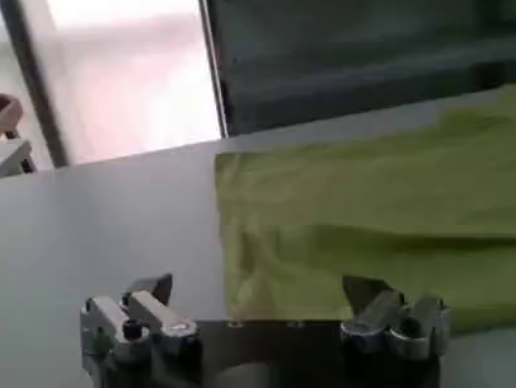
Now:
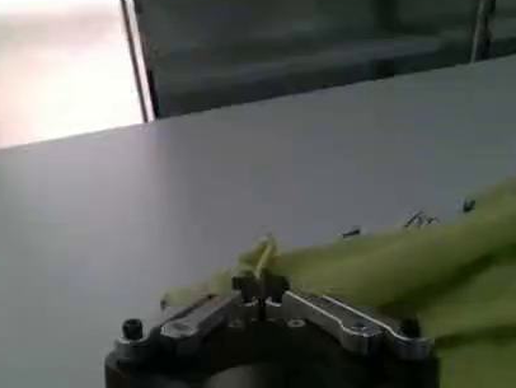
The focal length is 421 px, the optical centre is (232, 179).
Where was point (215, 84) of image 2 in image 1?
[292, 93]
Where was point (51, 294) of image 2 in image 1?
[75, 351]
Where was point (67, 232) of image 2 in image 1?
[108, 271]
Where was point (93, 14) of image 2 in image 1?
[175, 24]
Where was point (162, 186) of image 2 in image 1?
[213, 221]
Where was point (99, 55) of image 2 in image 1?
[181, 63]
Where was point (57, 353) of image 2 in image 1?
out of view
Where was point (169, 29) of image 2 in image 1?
[249, 36]
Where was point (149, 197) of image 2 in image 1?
[197, 235]
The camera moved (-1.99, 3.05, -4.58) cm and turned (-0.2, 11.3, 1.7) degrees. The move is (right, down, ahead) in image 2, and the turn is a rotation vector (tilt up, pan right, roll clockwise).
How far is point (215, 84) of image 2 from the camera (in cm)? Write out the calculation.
In image 1: (292, 93)
Lens distortion: small
Corrected for the turn = (292, 93) rotated by (0.2, -11.3, -1.7) degrees = (206, 92)
Parallax in x = 206 - 215 = -9 px, too small to triangulate
Depth ≈ 112.8 cm
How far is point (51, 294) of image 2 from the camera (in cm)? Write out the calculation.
In image 1: (75, 351)
Lens distortion: small
Corrected for the turn = (75, 351) rotated by (0.2, -11.3, -1.7) degrees = (-22, 373)
Parallax in y = 373 - 294 = 79 px
Pixels from centre = 373 - 179 = 194 px
Depth = (focal length × move down - pixels from centre × move ahead) / parallax = (421 × 3.05 - 194 × (-4.58)) / 79 = (1284.05 - (-888.52)) / 79 = 2172.57 / 79 = 27.5 cm
